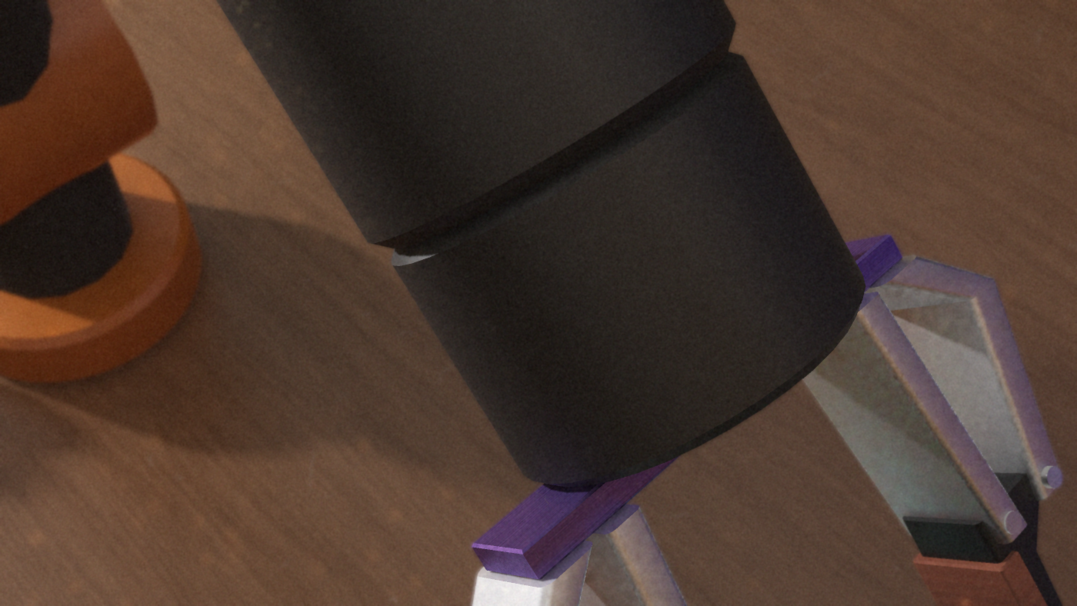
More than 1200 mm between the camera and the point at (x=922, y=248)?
No
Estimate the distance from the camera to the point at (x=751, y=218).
210 mm
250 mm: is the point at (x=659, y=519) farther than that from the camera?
Yes
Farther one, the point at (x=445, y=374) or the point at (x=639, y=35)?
The point at (x=445, y=374)
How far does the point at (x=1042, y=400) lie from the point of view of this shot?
633 mm
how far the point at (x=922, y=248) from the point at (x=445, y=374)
254 mm
